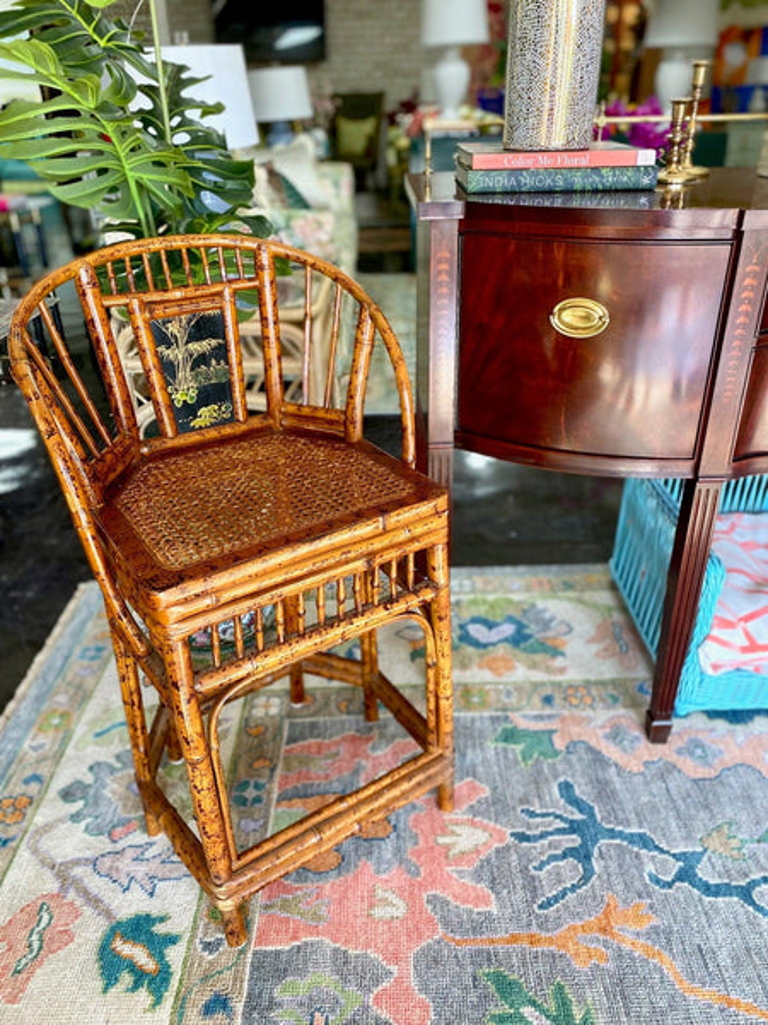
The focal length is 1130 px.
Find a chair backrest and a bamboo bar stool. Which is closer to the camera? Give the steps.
Chair backrest: pixel (190, 354), depth: about 185.5 cm
Bamboo bar stool: pixel (239, 527), depth: about 160.3 cm
Compare the depths: 160.3 < 185.5
Closer to the camera: bamboo bar stool
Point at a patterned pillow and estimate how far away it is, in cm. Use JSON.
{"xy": [297, 169], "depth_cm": 426.8}
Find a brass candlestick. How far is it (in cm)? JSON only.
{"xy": [692, 120], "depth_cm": 189.7}
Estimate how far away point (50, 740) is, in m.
2.18
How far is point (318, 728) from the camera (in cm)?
217.7
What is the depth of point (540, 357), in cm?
177.6
